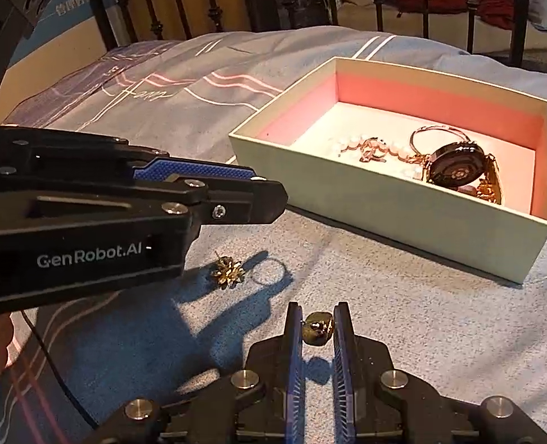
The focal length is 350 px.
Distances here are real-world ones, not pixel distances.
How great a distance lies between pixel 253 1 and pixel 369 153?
2.588ft

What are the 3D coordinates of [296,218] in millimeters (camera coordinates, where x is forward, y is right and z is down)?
(222, 15, -3)

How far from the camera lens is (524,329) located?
0.130 meters

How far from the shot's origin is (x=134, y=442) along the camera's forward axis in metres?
0.056

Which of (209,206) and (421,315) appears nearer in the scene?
(209,206)

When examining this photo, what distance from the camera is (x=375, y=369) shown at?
0.259 feet

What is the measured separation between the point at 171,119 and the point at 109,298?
22.0 cm

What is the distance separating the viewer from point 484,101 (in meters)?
0.231

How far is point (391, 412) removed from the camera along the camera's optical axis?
2.59 inches

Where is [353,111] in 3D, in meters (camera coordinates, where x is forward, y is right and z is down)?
(0.308, 0.074, -0.105)

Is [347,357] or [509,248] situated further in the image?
[509,248]

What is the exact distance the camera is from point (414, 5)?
3.332ft

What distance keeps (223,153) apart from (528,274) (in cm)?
24.6

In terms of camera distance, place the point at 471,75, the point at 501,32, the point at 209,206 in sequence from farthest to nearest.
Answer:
the point at 501,32, the point at 471,75, the point at 209,206

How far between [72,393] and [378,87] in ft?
1.064

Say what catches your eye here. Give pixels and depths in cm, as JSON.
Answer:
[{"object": "small gold bead", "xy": [318, 328], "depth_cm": 11.6}, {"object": "gold flower", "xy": [227, 271], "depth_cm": 19.5}, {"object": "box", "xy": [394, 198], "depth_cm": 17.2}]

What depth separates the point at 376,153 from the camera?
259 mm

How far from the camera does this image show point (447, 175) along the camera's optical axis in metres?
0.195
